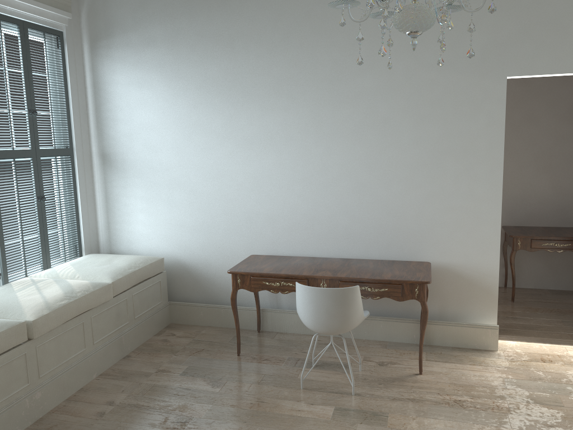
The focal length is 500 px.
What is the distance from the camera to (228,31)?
13.1 feet

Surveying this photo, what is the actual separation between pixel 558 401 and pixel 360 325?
1.46 meters

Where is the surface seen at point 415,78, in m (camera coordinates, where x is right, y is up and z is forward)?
(0.95, 1.01, 3.67)

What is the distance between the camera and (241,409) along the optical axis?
9.81ft

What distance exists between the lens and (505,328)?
4142 mm

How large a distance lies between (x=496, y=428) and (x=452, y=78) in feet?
7.67

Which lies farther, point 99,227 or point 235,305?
point 99,227

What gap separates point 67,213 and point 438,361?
3216 mm

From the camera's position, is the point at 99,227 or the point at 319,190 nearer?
the point at 319,190

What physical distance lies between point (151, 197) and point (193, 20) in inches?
60.7

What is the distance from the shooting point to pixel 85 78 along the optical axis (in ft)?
14.5

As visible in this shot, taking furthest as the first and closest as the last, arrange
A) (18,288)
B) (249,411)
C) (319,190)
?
(319,190) → (18,288) → (249,411)

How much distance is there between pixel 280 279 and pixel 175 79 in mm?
1948

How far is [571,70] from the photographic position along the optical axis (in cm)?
339

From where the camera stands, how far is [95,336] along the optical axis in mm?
3456

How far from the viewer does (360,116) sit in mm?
3820

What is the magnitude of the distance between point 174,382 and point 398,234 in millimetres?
1971

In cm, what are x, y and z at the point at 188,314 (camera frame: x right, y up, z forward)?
(-86, -88, 439)

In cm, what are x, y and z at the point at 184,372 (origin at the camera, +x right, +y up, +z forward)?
(-72, -111, 350)

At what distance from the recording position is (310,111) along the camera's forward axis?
3920mm

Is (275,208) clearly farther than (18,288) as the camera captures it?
Yes

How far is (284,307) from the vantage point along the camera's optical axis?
13.9ft

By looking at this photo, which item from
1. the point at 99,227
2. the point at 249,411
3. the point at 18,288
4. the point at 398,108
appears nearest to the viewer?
the point at 249,411
